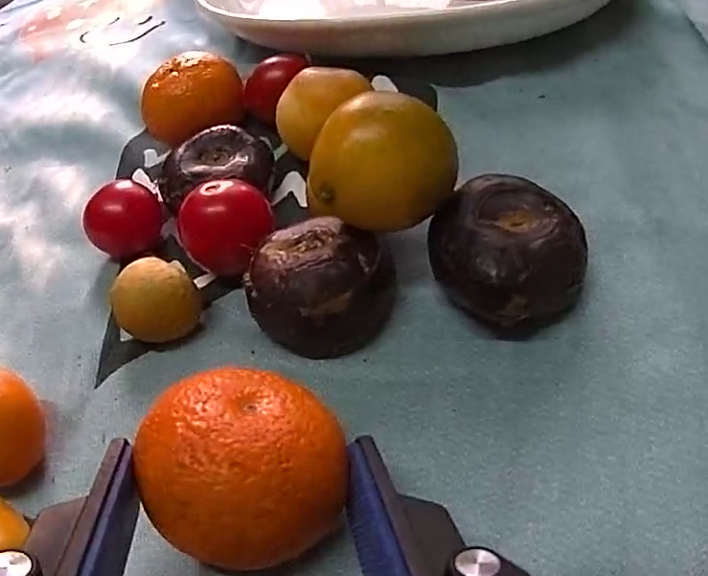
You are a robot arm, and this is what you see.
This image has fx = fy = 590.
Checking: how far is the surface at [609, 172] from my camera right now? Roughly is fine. 18 centimetres.
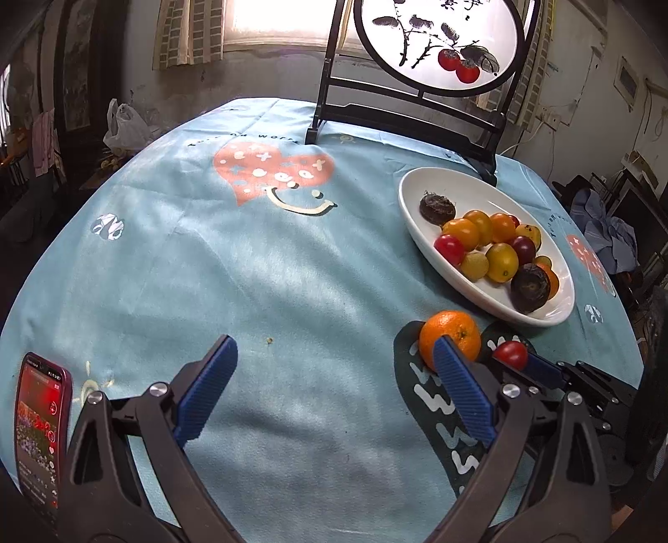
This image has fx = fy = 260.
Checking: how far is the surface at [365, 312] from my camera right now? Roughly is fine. 19 centimetres.
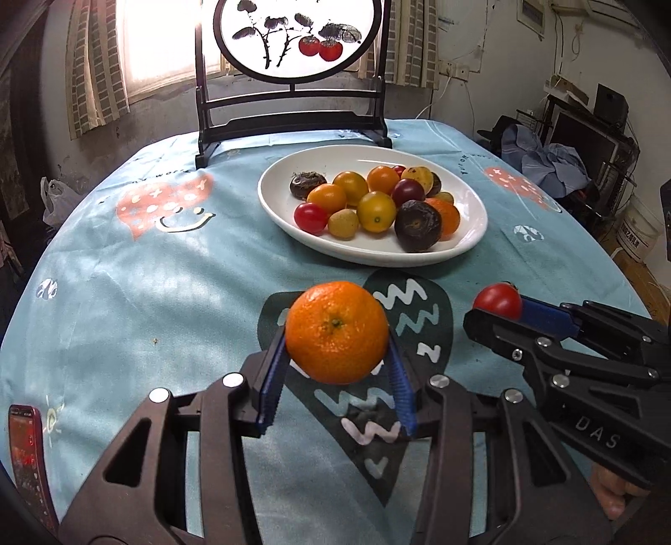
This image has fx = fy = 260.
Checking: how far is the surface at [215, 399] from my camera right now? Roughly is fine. 6 centimetres.
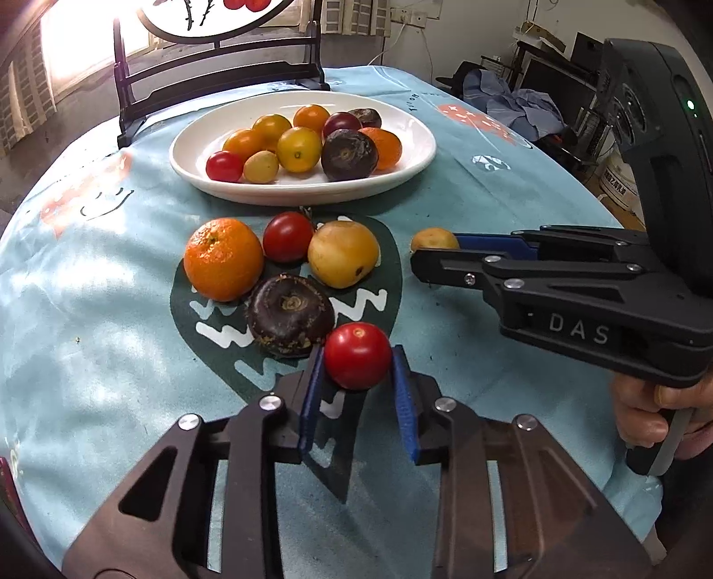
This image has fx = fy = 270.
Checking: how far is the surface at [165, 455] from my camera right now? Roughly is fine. 5 centimetres.
